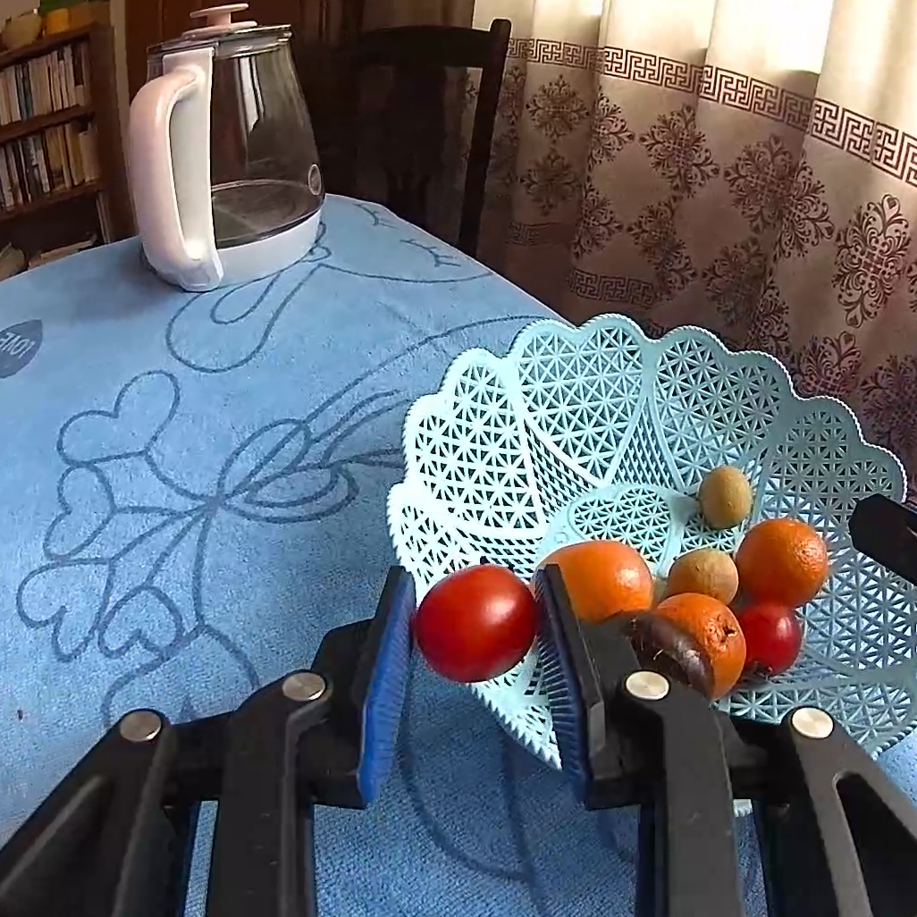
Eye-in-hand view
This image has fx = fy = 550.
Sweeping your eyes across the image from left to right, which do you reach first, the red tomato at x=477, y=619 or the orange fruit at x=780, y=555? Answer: the red tomato
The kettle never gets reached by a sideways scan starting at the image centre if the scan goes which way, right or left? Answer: right
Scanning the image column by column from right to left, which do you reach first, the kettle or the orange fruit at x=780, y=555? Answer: the orange fruit
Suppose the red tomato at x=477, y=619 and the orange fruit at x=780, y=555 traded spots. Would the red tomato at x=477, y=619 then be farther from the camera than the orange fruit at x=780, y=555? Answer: yes
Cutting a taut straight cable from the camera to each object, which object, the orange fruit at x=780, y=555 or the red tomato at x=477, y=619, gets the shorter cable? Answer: the red tomato
